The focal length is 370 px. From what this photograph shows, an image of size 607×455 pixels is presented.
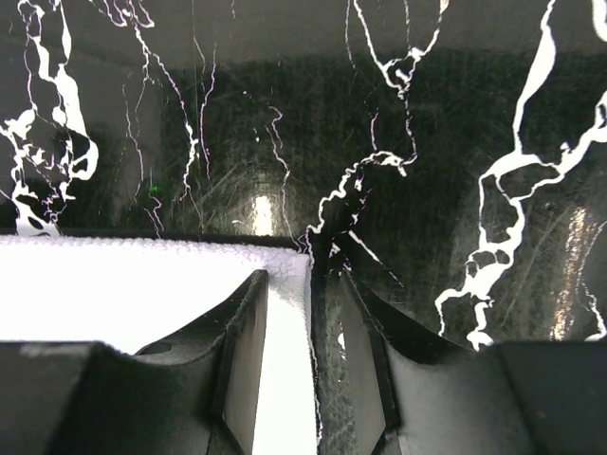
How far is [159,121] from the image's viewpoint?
163mm

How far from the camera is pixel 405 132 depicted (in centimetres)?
14.0

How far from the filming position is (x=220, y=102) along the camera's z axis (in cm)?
15.4

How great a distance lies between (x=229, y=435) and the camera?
7.6 centimetres

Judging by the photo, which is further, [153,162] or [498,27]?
[153,162]

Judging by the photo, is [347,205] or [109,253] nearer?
[347,205]

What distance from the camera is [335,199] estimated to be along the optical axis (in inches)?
6.01

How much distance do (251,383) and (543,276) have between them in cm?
11.5

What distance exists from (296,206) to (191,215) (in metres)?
0.050

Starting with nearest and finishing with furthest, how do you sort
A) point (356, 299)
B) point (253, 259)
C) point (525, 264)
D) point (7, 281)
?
point (356, 299)
point (525, 264)
point (253, 259)
point (7, 281)

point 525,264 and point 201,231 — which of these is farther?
point 201,231

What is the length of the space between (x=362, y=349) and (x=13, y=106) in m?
0.200

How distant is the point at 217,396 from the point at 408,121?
0.377 feet

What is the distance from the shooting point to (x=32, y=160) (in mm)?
184

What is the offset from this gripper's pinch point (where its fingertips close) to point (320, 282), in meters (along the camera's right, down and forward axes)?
(0.007, 0.003, 0.014)

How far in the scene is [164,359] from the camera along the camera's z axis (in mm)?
64

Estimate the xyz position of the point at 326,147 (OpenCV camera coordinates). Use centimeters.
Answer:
(0.8, -3.4, 14.9)

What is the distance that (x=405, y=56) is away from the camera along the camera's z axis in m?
0.134

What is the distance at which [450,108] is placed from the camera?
135mm

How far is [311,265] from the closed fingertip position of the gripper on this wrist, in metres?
0.014

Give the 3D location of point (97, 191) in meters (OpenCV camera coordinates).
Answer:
(-0.102, -0.020, 0.179)

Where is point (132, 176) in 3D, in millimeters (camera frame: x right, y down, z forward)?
(-82, -26, 172)

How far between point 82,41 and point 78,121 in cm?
3.5

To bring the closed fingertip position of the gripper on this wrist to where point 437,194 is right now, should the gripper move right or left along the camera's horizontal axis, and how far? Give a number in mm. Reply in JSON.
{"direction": "right", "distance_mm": 52}

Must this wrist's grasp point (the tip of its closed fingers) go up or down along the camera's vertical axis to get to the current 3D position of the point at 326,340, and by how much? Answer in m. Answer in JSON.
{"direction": "down", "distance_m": 0.030}

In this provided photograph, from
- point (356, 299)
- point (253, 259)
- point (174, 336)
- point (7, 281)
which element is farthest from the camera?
point (7, 281)

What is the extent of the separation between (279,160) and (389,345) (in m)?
0.099
